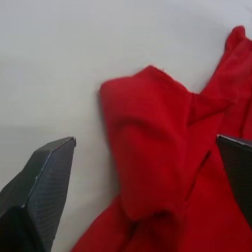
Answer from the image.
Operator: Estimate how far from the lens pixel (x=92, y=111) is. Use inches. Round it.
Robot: 6 in
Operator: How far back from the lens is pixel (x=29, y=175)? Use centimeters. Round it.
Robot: 6 cm
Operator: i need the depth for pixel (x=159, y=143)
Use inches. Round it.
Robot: 5 in
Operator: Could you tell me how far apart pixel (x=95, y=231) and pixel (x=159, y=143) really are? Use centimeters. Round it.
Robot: 7 cm
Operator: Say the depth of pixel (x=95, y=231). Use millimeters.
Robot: 113 mm
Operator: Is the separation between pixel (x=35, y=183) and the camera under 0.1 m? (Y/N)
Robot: Y
